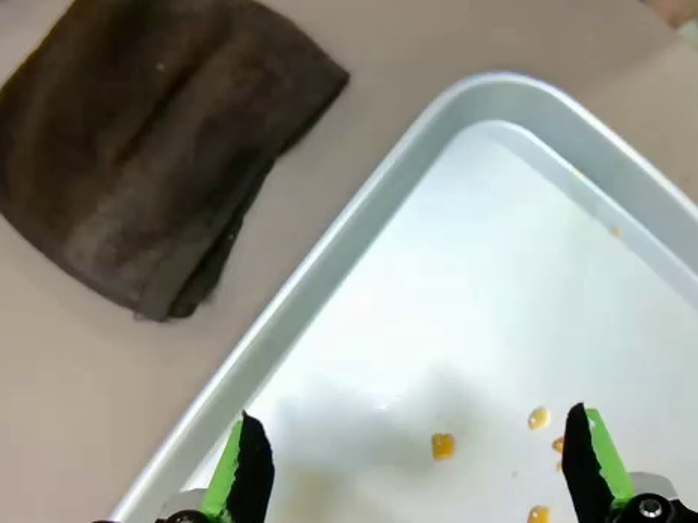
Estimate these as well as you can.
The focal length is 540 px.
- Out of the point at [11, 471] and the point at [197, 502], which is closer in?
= point at [197, 502]
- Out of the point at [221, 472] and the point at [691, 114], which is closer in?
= point at [221, 472]
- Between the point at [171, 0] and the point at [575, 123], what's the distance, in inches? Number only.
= 8.9
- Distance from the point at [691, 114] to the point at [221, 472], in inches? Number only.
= 12.7
